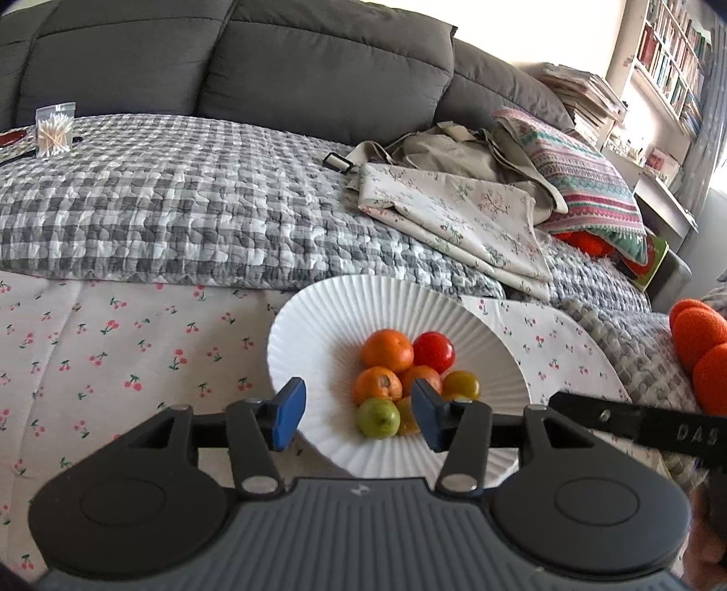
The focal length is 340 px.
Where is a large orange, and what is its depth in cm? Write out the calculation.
Location: (386, 350)
Opposite edges: (362, 345), (413, 354)
Size in the image = √((413 - 362)² + (354 - 345)²) = 52 px
True size ≈ 4.1 cm
Distance = focal length · true size / size in the image = 340 · 4.1 / 52 = 26.8 cm
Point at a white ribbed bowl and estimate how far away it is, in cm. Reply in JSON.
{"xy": [314, 318], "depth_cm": 27.6}
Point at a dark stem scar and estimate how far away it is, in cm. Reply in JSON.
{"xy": [385, 380], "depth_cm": 23.8}
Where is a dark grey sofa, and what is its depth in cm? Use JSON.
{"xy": [226, 59], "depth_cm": 59.5}
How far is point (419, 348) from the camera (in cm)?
27.7
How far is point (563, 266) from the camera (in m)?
0.516
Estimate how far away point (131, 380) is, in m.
0.207
